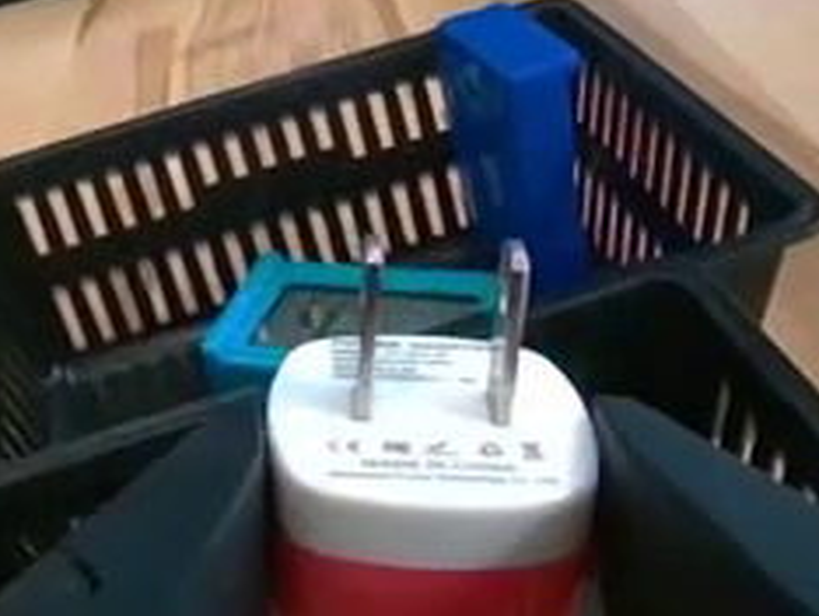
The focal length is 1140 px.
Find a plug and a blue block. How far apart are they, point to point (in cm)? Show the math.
Plug: at (432, 446), depth ~ 9.5 cm
Blue block: at (509, 61), depth ~ 21.5 cm
Offset across the image ~ 5.7 cm
Depth offset = 21.5 - 9.5 = 12.0 cm
Straight-line distance = sqrt(offset across the image**2 + depth offset**2) = sqrt(5.7**2 + 12.0**2) = 13.3 cm
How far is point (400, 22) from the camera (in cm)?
40.8
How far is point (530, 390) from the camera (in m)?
0.103
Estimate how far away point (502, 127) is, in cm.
22.0
